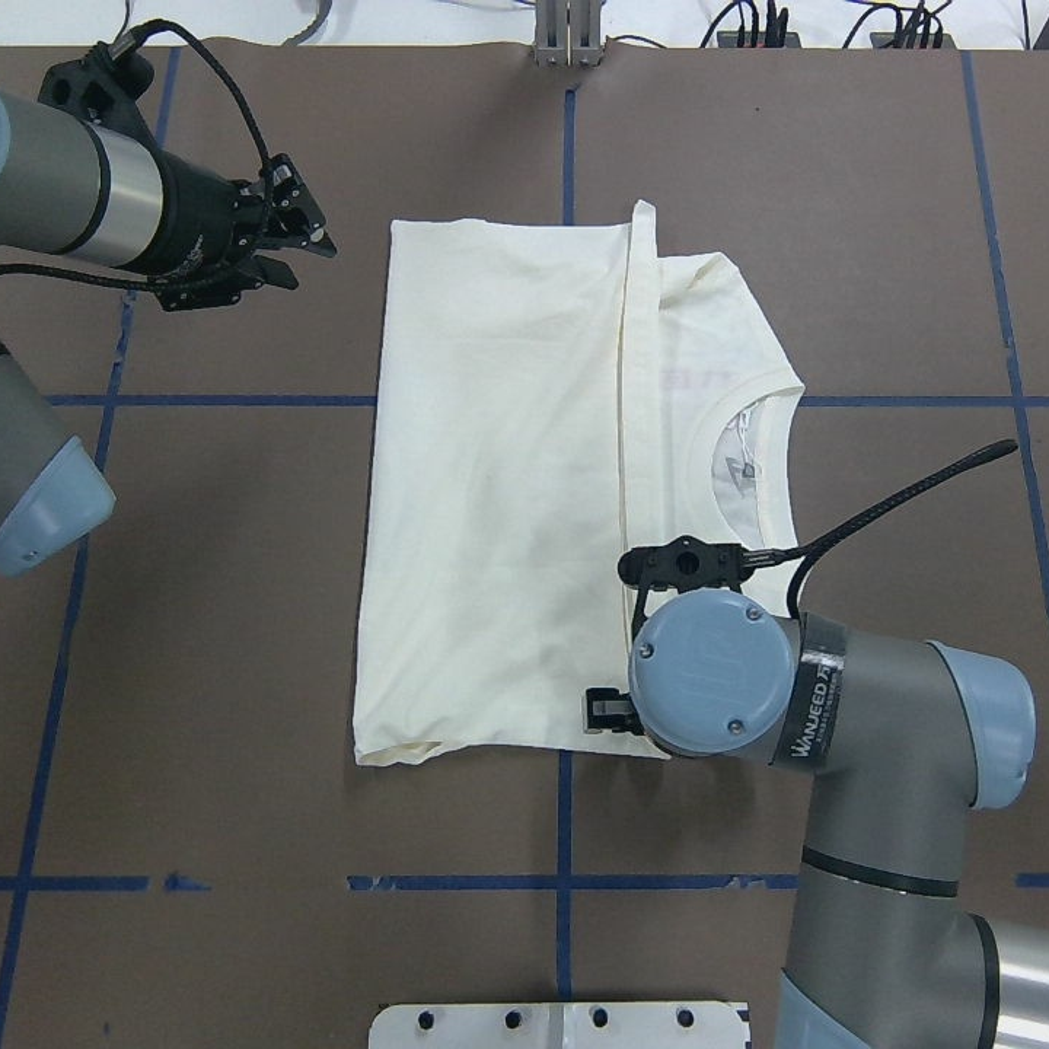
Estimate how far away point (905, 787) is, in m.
0.478
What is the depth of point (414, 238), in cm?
94.1
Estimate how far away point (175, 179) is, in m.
0.593
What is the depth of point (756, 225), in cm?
97.2
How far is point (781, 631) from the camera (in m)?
0.478
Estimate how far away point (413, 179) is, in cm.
98.3
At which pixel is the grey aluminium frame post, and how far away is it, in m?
(567, 32), 0.991 m
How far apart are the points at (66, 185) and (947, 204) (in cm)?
77.9
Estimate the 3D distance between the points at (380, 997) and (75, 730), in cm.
31.4
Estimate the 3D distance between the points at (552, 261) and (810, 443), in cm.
29.1
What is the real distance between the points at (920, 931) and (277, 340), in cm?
72.2
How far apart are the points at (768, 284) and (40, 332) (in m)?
0.663
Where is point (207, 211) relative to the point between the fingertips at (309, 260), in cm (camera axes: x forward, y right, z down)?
-15.5, -1.8, 1.1
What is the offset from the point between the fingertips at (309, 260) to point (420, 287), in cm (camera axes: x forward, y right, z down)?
16.0, 5.6, -1.6
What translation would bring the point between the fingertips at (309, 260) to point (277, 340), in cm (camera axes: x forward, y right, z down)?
15.8, -7.3, 3.2
